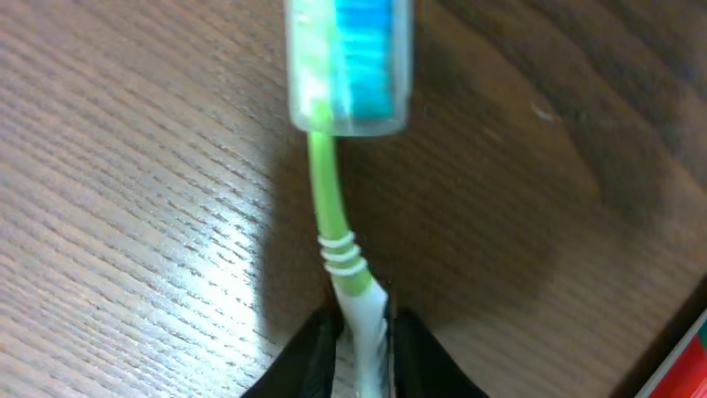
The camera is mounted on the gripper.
**the point at (568, 39) further than 5.6 in from cam
Answer yes or no.**
No.

**1.7 in: is the point at (218, 294) farther than that from the camera? Answer yes or no.**
Yes.

**Can you estimate how far the point at (568, 39) is from the green toothbrush seen at (333, 210)?**
Roughly 2.7 in.

**Quick one: depth of the green toothbrush seen at (333, 210)?**
Roughly 3.5 in.

